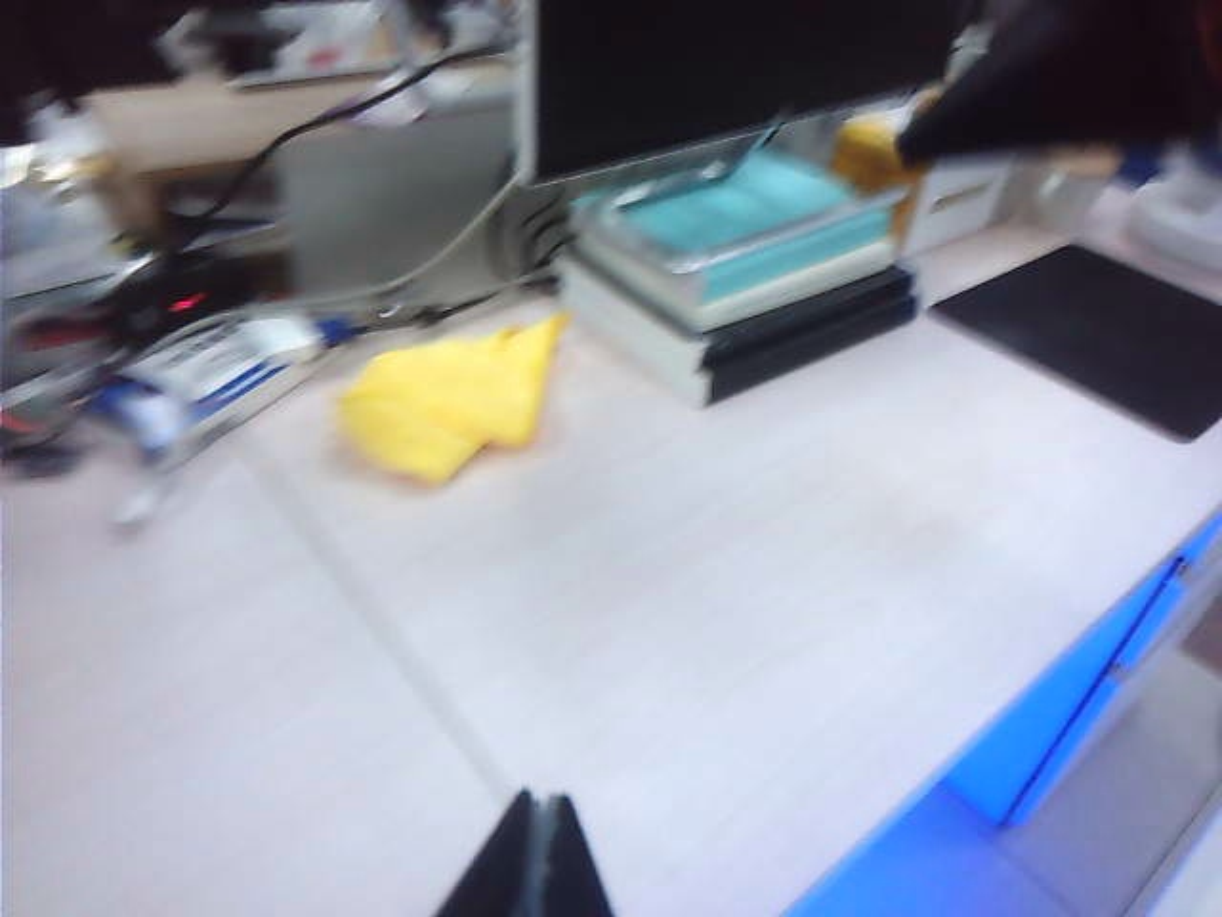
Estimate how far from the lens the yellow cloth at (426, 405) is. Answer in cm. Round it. 63
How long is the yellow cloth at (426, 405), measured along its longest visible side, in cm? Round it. 15
